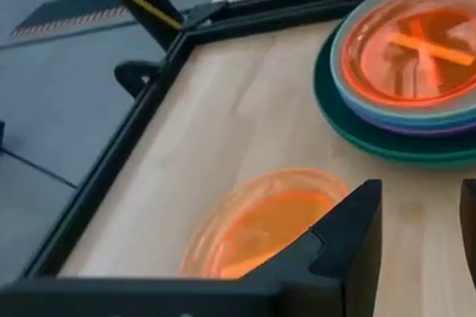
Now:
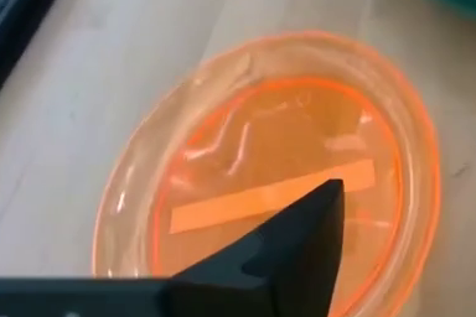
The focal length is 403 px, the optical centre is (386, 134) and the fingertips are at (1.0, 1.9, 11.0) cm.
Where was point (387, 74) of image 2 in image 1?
[340, 190]
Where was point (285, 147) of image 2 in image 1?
[290, 228]
